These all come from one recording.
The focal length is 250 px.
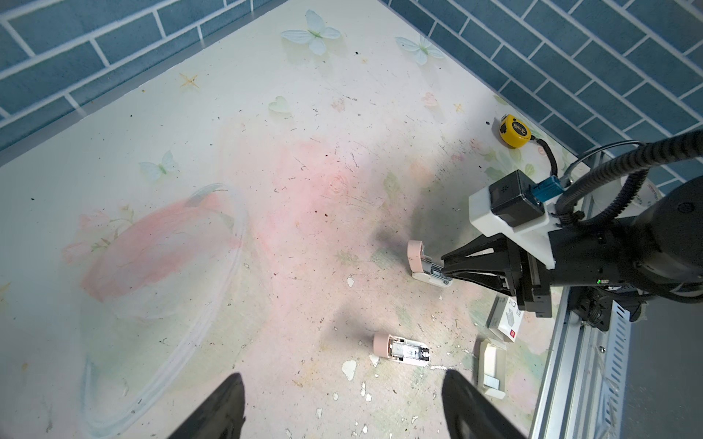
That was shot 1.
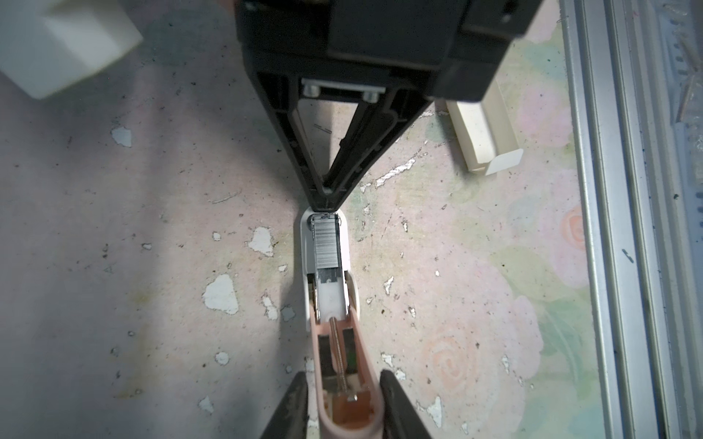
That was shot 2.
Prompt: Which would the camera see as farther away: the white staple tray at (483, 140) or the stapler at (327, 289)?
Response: white staple tray

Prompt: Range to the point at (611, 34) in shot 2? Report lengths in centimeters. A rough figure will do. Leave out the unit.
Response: 20

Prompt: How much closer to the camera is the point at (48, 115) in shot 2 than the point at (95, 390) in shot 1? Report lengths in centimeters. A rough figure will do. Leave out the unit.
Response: 11

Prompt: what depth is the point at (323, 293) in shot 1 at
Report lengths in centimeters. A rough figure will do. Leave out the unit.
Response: 32

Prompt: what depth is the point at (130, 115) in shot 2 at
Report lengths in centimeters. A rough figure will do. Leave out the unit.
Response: 14

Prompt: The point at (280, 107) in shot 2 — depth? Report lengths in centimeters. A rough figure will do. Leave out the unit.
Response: 8

